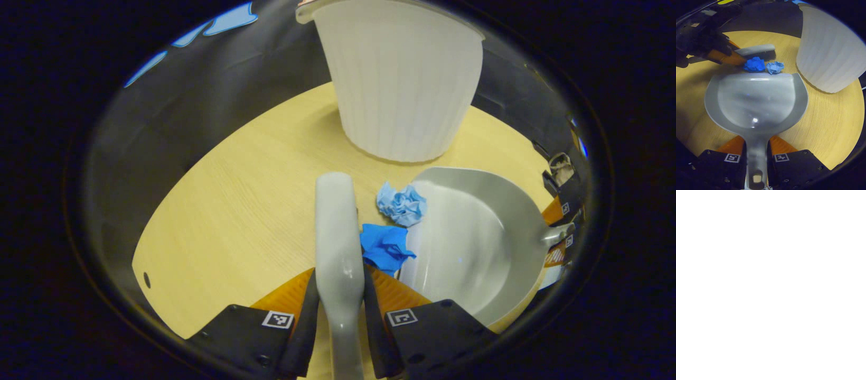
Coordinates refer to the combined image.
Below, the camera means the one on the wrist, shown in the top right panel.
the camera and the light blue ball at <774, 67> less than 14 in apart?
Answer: Yep.
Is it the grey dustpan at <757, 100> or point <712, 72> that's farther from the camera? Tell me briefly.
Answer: Point <712, 72>.
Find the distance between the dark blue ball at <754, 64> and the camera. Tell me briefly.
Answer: That's 7.7 in.
